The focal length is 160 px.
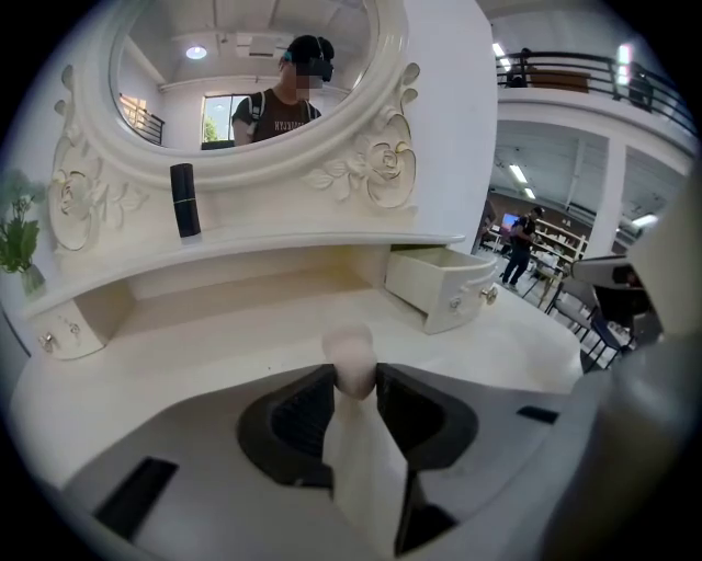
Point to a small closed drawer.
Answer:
(60,330)

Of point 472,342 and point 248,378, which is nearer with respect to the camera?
point 248,378

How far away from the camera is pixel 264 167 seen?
171 mm

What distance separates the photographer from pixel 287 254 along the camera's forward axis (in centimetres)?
24.6

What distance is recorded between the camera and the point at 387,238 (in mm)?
178

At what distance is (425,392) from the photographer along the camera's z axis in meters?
0.061

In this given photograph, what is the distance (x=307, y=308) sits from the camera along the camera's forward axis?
0.193 m

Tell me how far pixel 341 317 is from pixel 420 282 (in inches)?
3.95

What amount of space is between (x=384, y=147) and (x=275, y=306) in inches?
11.74

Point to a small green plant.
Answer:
(17, 236)

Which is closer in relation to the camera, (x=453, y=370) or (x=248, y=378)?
(x=248, y=378)

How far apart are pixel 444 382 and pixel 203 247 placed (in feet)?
0.616

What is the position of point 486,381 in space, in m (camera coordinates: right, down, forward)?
(0.127, 0.097, 0.118)

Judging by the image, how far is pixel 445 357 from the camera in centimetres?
14.5

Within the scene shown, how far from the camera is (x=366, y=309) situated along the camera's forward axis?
20.2 cm

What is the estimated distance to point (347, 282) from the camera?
255 mm

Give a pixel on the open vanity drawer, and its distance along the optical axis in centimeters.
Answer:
(439, 295), 15.2 centimeters

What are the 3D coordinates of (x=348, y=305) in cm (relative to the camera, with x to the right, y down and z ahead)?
(-0.8, 3.1, 20.7)

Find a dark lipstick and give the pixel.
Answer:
(184, 201)

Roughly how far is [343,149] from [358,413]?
1.076ft

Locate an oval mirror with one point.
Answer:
(242, 78)
